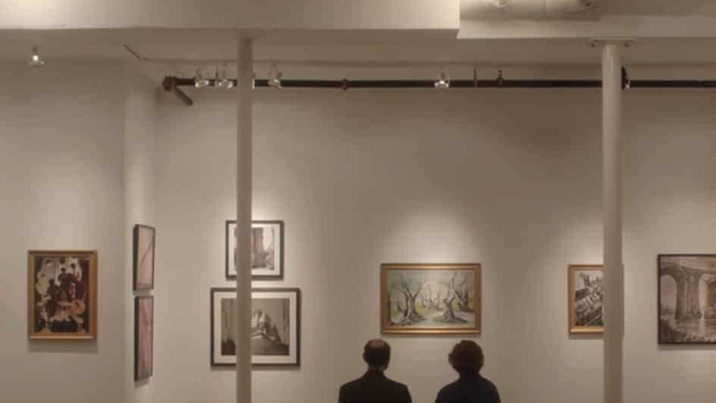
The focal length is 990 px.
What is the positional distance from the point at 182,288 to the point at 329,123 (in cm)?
281

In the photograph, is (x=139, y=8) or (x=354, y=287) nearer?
(x=139, y=8)

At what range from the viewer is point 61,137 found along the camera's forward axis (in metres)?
11.7

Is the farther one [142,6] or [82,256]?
[82,256]

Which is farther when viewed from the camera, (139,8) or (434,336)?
(434,336)

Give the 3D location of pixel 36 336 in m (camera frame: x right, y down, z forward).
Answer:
(-3.63, 1.54, 11.44)

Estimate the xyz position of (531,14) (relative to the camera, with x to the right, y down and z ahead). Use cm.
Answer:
(167, -179, 960)

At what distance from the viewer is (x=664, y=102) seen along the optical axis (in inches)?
496

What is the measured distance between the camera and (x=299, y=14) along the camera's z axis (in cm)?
933

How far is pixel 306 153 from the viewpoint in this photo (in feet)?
41.9

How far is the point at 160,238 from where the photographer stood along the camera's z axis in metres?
12.8

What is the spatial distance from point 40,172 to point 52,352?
2053 millimetres

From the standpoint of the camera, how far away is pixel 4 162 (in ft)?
38.4

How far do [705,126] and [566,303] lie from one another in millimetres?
2879

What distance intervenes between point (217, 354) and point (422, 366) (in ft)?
8.50

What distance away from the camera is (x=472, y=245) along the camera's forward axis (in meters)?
12.6

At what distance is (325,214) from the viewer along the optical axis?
500 inches

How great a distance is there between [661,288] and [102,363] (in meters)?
6.88

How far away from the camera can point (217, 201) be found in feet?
42.1

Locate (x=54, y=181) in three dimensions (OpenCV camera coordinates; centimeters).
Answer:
(-344, -22, 1164)

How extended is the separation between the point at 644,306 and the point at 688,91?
281 cm
